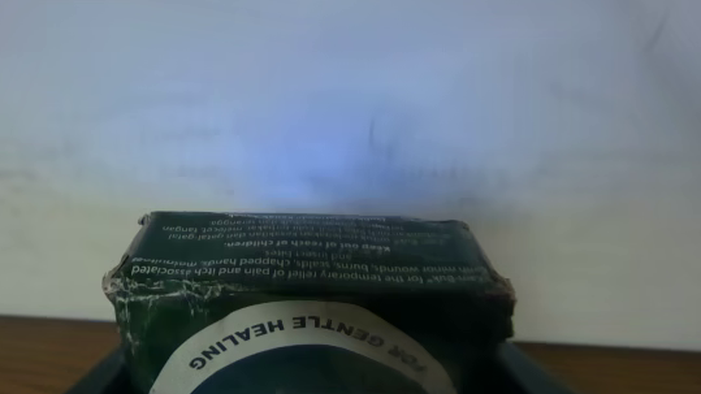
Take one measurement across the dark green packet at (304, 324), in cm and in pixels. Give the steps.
Physical span ≈ 6.2 cm
Endpoints: (119, 324), (511, 324)
Apparent span = 511 - 119 = 392 px
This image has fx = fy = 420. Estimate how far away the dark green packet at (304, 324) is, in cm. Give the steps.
Distance from the camera = focal length · physical span / apparent span = 420 · 6.2 / 392 = 6.6 cm
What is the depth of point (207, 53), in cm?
15.3
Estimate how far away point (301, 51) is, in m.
0.15
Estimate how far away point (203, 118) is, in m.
0.17
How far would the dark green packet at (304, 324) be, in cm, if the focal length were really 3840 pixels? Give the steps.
Distance from the camera = focal length · physical span / apparent span = 3840 · 6.2 / 392 = 60.7 cm
